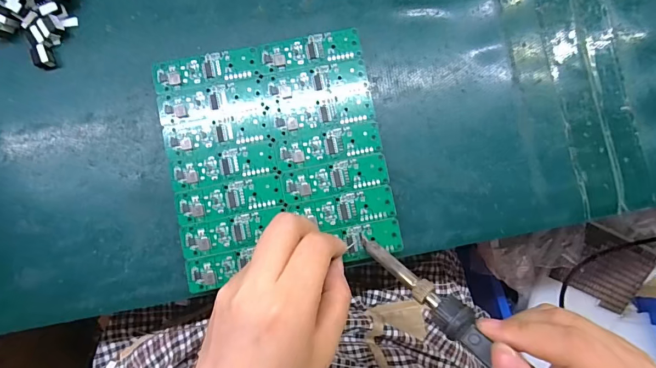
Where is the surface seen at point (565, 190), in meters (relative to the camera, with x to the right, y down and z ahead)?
(0.163, 0.004, 0.258)

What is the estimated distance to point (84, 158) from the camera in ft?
0.829

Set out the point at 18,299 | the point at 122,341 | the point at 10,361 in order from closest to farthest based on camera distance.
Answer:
1. the point at 18,299
2. the point at 122,341
3. the point at 10,361

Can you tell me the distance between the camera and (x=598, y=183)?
0.849 ft

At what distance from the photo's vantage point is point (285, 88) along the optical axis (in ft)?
0.815

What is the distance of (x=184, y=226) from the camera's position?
0.240 metres

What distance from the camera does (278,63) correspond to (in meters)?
0.248

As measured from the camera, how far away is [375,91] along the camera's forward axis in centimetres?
26.1

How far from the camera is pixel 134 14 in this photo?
0.852ft

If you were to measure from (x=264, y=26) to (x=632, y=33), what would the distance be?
0.842 feet

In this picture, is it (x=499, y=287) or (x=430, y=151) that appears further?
(x=499, y=287)

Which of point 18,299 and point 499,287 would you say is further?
point 499,287

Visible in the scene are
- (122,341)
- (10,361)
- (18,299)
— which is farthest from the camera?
(10,361)

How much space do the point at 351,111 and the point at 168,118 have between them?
0.390 ft

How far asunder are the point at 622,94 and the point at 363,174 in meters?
0.191

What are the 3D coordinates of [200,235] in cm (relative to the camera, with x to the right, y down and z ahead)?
(-8.1, 3.3, 24.0)

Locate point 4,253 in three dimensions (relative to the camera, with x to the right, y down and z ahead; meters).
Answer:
(-0.210, 0.045, 0.244)

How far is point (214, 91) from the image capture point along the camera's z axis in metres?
0.247

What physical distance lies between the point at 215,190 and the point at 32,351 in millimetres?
733

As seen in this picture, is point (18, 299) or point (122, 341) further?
point (122, 341)

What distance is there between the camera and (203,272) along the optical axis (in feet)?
0.781

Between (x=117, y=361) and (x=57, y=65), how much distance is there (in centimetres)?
26.9

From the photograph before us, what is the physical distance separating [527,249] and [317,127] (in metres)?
0.601
